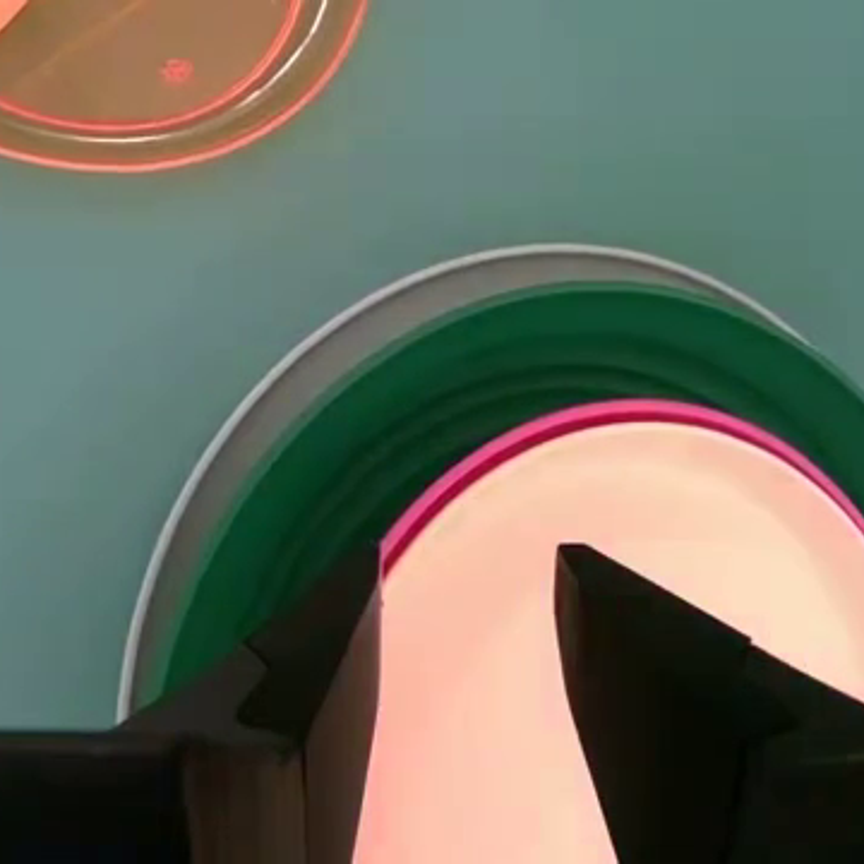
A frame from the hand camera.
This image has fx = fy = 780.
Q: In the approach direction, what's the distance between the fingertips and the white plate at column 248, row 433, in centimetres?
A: 9.4
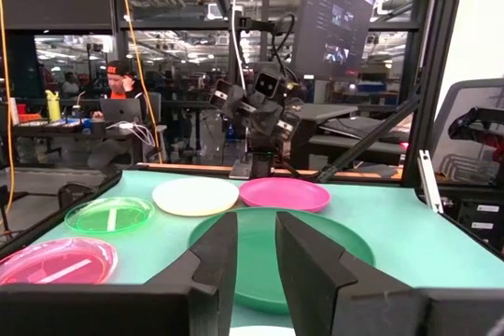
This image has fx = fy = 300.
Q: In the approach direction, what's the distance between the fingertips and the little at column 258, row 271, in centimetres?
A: 23.8
